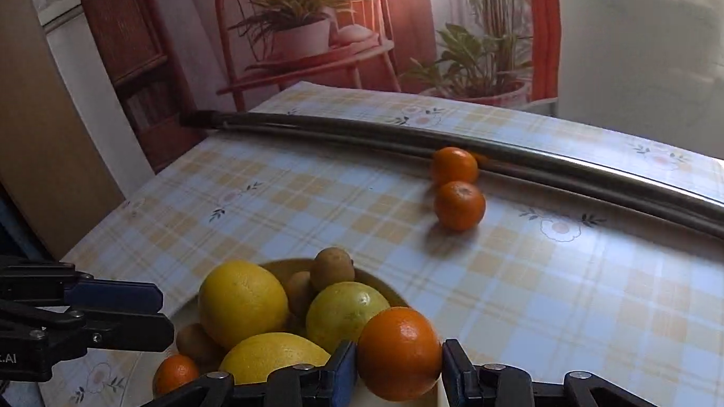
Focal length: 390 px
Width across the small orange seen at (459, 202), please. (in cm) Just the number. 3.8
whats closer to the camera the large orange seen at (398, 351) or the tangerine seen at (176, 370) large orange
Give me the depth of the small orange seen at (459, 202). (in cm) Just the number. 27.7
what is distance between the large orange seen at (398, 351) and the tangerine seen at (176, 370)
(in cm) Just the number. 15.1
